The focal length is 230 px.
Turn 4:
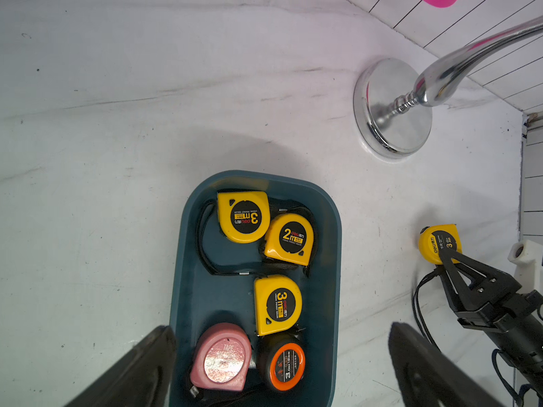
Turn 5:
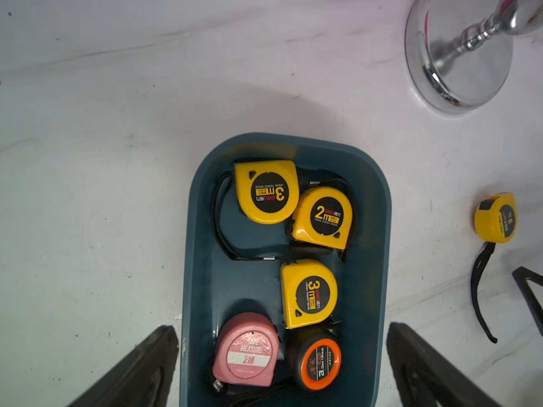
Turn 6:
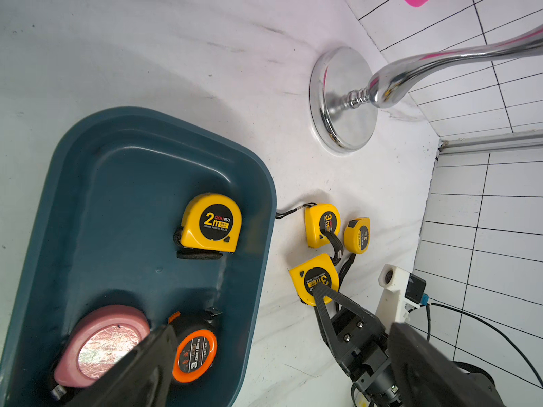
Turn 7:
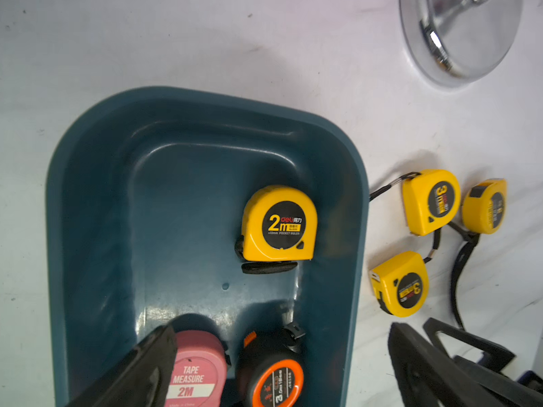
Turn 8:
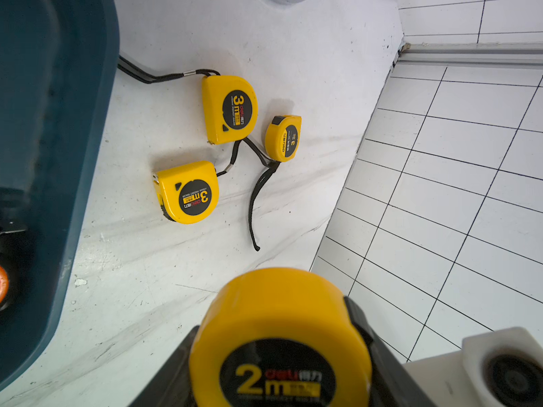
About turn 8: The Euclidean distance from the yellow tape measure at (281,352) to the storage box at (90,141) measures 5.3 in.
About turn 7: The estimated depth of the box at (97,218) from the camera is 4.9 in.
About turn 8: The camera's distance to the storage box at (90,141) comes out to 4.8 in.
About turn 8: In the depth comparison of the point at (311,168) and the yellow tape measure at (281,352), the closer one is the yellow tape measure at (281,352).
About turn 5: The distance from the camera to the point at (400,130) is 10.6 in.
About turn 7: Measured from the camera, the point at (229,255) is 7.3 in away.
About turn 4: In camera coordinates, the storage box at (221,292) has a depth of 10.4 in.
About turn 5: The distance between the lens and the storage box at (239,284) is 8.9 in.
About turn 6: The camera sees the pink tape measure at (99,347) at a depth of 7.2 in.
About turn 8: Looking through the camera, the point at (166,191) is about 8.1 in away.
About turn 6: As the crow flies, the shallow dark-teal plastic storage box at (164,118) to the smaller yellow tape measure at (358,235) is 12.9 in.
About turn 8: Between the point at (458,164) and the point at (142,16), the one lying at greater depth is the point at (458,164).
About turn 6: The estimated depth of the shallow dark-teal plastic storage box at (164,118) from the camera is 6.4 in.
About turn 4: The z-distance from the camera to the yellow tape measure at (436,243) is 13.8 in.
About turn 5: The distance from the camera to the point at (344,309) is 9.4 in.
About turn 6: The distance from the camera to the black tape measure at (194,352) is 8.5 in.
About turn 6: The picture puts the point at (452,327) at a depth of 21.4 in.
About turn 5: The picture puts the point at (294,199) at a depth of 8.2 in.
